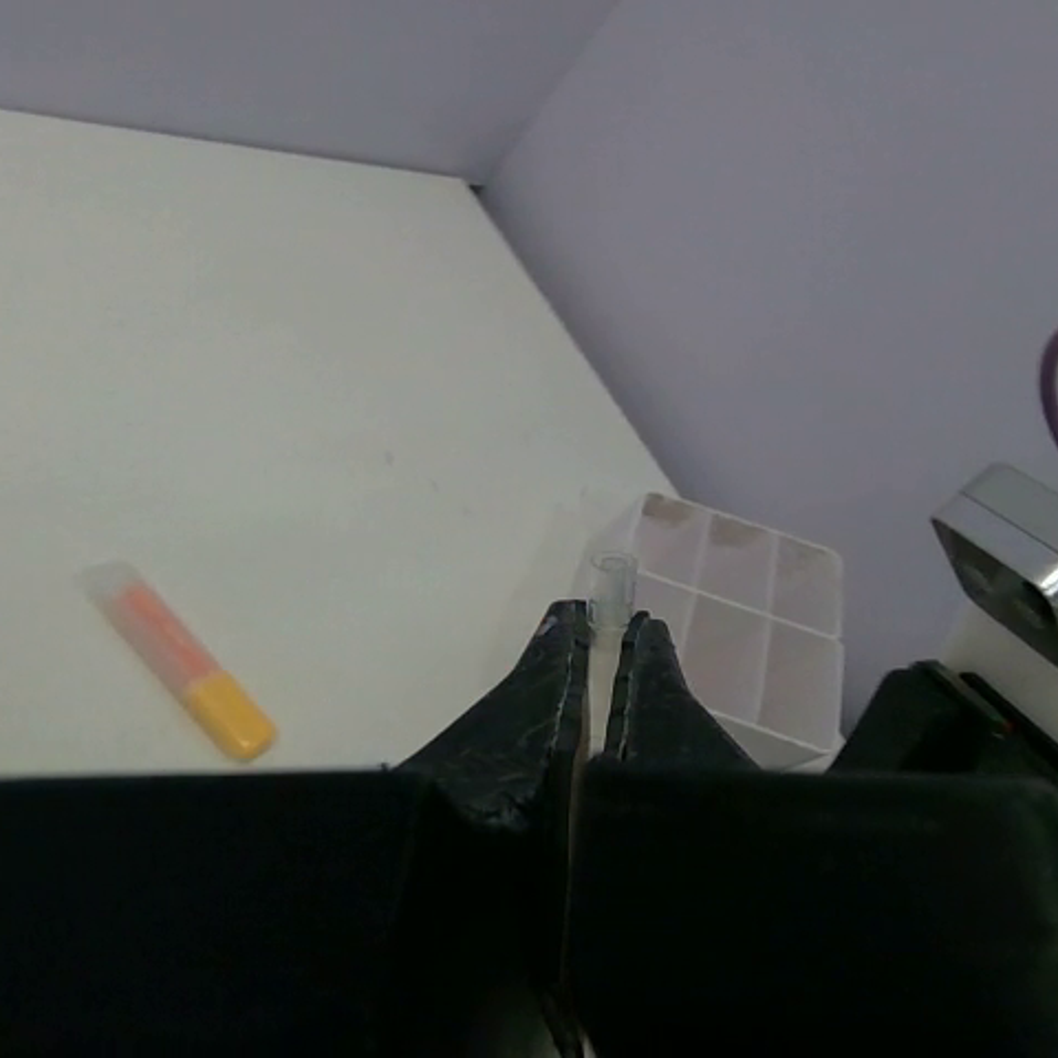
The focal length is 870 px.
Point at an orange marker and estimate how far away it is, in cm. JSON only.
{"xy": [212, 695], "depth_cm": 41.6}
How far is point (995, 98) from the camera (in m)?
0.648
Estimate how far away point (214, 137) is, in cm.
65.2
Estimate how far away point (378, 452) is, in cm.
59.5
